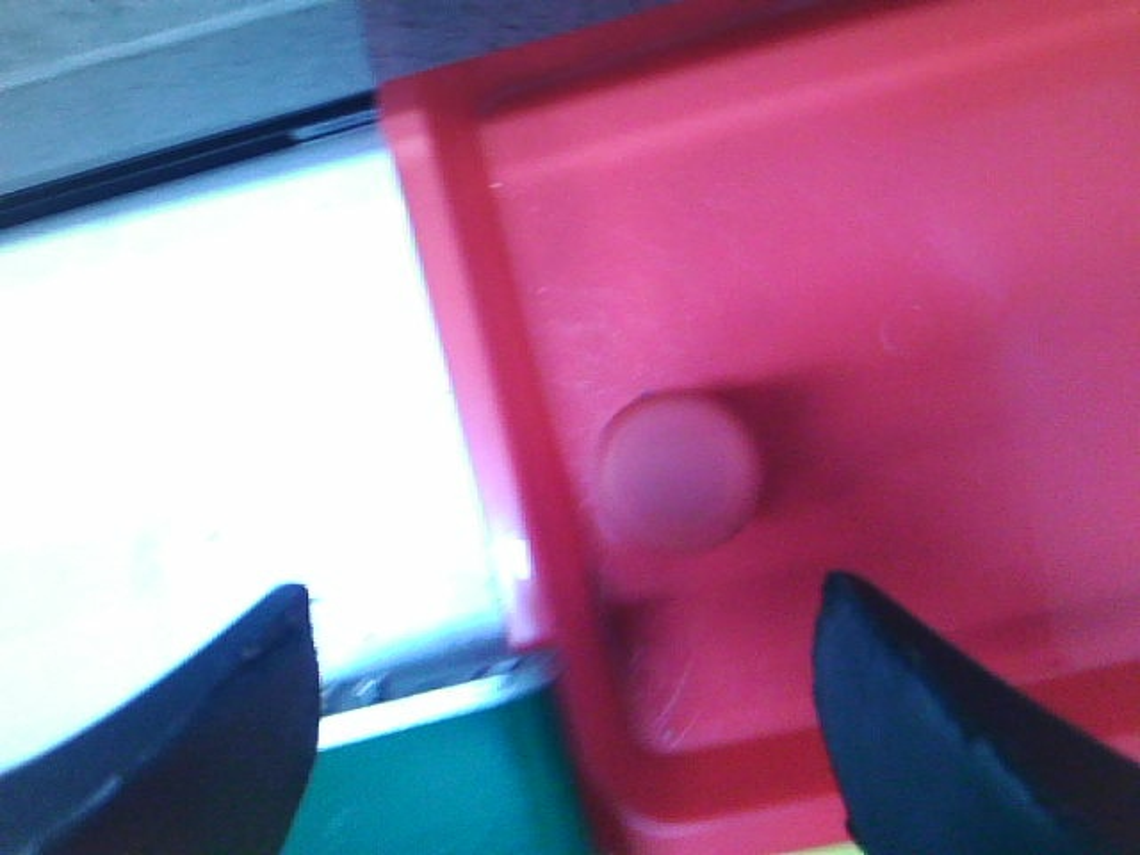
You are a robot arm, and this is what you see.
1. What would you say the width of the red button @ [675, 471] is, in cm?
3.6 cm
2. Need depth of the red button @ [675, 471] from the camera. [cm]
19.4 cm
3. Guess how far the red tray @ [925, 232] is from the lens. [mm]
265 mm
